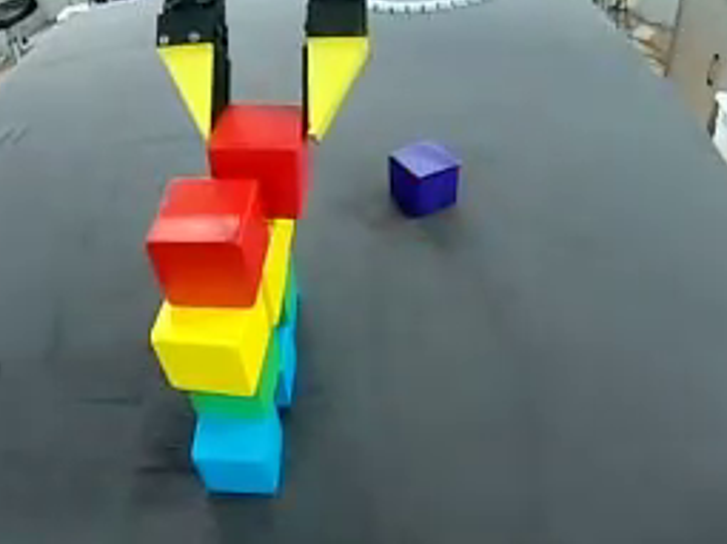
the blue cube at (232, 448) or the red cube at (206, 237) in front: the red cube
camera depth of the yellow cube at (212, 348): 0.188 m
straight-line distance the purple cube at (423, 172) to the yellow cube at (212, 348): 0.196 m
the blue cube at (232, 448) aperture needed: 0.035 m
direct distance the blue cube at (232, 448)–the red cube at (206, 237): 0.090 m
